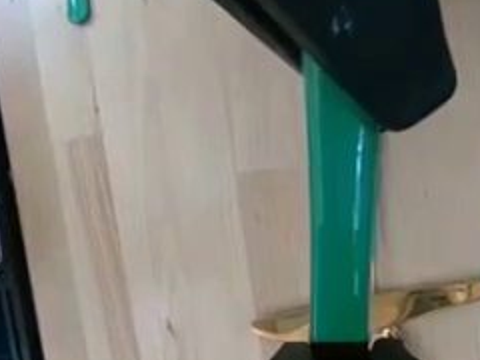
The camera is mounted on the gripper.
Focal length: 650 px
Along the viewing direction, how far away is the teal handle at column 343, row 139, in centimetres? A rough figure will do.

That's 10 centimetres.

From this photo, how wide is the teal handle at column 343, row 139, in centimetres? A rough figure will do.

It's about 1 centimetre across.

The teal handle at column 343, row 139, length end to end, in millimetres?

Maybe 40 millimetres.

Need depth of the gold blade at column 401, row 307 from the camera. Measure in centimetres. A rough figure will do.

Its depth is about 33 centimetres.

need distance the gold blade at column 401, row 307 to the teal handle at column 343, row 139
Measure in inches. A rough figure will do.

Roughly 9 inches.

